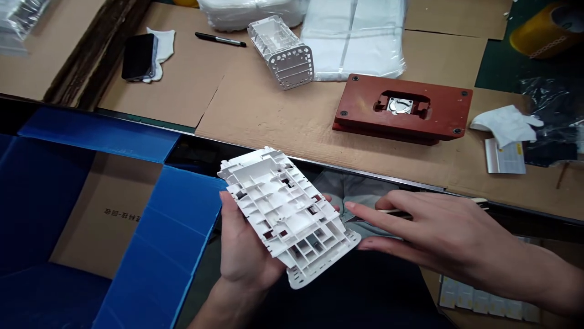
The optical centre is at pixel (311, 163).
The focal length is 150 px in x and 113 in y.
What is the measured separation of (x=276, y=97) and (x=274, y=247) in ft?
1.188

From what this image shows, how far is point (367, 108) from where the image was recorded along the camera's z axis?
248mm

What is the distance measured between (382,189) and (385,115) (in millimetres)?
227

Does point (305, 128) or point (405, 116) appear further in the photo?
point (305, 128)

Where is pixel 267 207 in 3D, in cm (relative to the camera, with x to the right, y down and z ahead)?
(-4.9, 6.5, 16.4)

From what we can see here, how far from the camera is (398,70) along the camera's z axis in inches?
11.90

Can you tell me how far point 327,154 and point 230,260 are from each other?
246 mm

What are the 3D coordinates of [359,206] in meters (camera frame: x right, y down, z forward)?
(0.052, 0.059, 0.155)

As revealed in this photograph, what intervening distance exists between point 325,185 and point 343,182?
5.4 centimetres

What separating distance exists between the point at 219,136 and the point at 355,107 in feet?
0.954

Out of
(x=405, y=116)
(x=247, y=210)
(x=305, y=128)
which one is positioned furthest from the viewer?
(x=305, y=128)

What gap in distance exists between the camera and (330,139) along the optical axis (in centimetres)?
31.1

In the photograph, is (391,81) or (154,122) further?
(154,122)

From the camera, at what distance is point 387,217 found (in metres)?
0.133

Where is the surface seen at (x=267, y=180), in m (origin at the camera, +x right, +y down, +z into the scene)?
(-0.055, 0.027, 0.183)

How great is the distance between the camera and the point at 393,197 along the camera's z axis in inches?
5.60

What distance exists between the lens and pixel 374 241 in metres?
0.140

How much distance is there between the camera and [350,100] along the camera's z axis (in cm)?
25.4

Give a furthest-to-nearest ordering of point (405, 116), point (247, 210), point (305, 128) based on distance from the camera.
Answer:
point (305, 128), point (405, 116), point (247, 210)

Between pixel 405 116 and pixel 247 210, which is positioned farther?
pixel 405 116

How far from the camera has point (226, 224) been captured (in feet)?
0.475

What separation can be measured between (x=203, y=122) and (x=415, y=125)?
42.2 centimetres

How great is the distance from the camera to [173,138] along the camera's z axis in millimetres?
371
